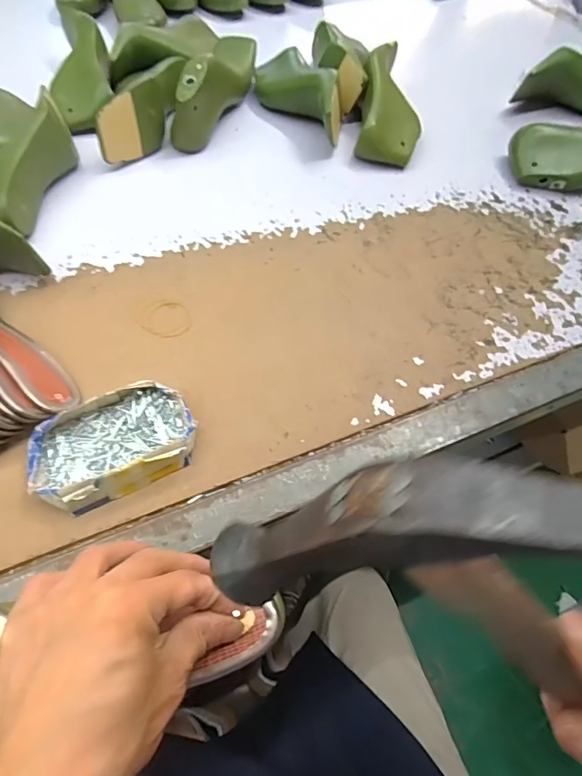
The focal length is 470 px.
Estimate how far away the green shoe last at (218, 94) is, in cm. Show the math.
Opposite edges: (255, 40), (171, 144)
Physical span: about 18.9 cm
Span in the image = sqrt((255 - 171)^2 + (144 - 40)^2) = 134 px
Distance from the camera = focal length * physical span / span in the image = 470 * 18.9 / 134 = 66.3 cm
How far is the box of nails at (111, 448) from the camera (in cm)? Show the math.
Opposite edges: (27, 484), (190, 410)
Physical span: about 15.0 cm
Span in the image = sqrt((190 - 27)^2 + (484 - 410)^2) = 179 px
Distance from the camera = focal length * physical span / span in the image = 470 * 15.0 / 179 = 39.4 cm
